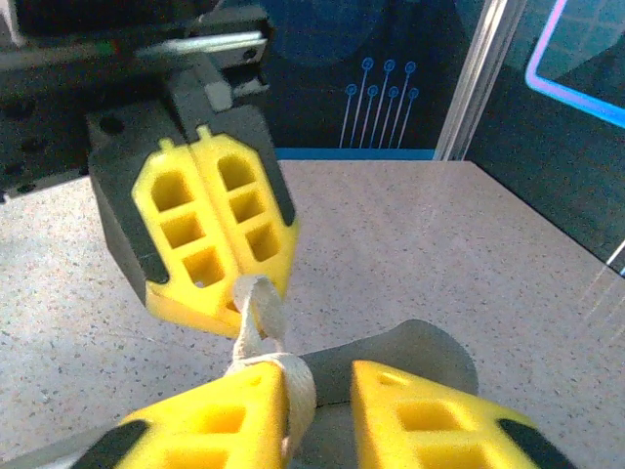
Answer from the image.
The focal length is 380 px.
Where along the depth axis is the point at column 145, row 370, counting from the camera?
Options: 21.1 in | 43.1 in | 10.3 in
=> 10.3 in
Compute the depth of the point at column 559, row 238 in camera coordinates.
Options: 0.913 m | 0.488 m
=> 0.488 m
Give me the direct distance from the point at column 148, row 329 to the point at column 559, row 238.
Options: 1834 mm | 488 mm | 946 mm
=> 488 mm
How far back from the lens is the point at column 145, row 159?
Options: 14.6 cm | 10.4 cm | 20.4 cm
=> 10.4 cm
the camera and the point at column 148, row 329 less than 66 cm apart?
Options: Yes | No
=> Yes
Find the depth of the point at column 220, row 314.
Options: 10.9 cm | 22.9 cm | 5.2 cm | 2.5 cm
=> 10.9 cm
